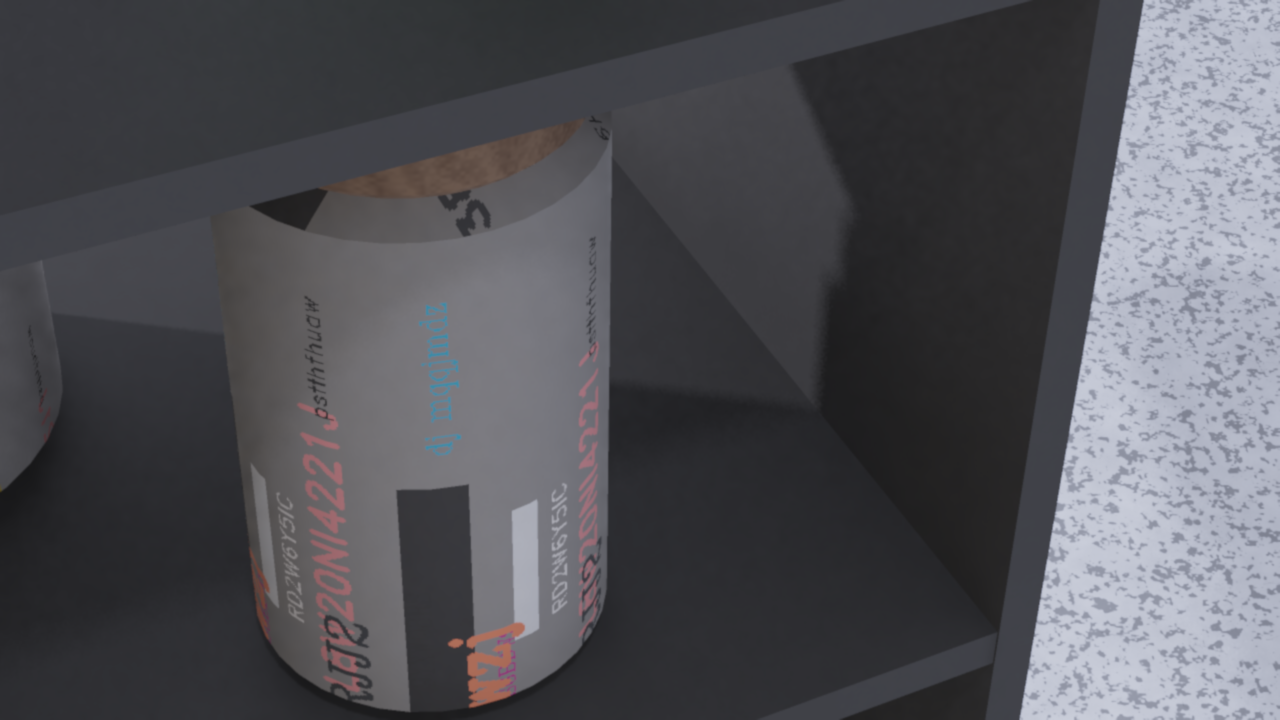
Compute the depth of the surface at (360,226) in camera coordinates.
37.6 cm.
What distance is the jar near (427,416) from the camera at?
39.9 cm.
Please estimate how far the jar near (427,416) lies from the surface at (1036,676).
153.4 cm.
Would you say the surface at (848,403) or the surface at (1142,139) is farther from the camera?
The surface at (1142,139).
the surface at (284,13) or the surface at (1022,598) nearer to camera
The surface at (284,13).
